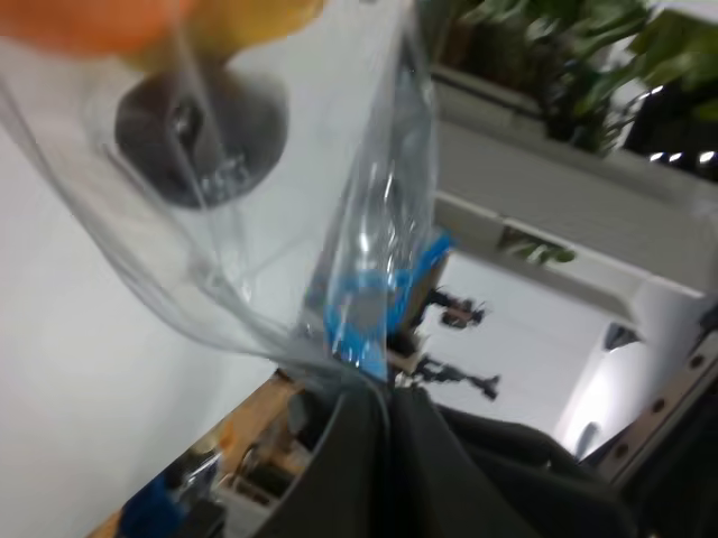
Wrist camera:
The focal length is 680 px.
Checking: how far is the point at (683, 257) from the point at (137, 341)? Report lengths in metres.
3.51m
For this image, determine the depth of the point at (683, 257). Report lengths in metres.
3.49m
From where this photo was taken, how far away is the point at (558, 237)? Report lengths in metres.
3.54m
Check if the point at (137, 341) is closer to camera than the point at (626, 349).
Yes
